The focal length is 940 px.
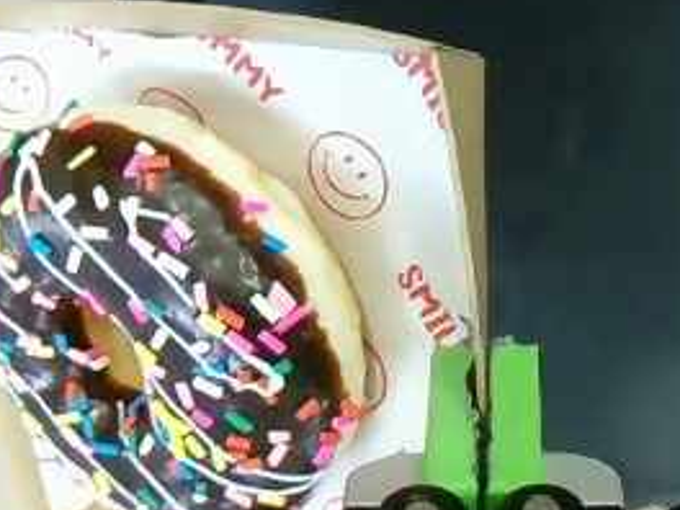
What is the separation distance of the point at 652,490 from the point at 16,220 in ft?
0.974

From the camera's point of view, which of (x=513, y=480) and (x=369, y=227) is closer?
(x=513, y=480)

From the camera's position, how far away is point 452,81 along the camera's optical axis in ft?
0.466

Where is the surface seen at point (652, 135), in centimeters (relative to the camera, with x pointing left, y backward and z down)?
(-10.0, -28.5, -3.8)

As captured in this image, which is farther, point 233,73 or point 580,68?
point 580,68

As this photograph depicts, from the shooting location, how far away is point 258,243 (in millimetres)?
148

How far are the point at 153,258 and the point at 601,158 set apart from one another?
0.187 meters

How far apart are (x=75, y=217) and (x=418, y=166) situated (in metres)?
0.059

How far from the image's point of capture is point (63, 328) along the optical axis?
0.174 m

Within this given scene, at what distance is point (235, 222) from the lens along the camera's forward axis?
0.147 metres

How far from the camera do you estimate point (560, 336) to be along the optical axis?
1.113ft

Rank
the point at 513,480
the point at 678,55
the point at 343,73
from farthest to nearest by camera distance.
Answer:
the point at 678,55, the point at 343,73, the point at 513,480

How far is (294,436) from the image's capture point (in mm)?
161

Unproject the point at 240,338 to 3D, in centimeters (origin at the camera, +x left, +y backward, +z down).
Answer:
(1.6, -15.2, 1.4)

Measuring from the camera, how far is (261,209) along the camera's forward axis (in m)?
0.148

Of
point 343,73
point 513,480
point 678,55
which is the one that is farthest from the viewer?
point 678,55

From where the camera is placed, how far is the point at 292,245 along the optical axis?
14.9 centimetres

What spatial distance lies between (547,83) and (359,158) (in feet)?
0.503

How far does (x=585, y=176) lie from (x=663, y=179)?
0.026 m

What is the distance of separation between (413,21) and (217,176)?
0.160m

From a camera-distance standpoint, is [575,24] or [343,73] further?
[575,24]

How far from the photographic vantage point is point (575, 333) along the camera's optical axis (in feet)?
1.103

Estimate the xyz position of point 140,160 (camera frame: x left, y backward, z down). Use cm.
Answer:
(3.3, -15.0, -1.5)
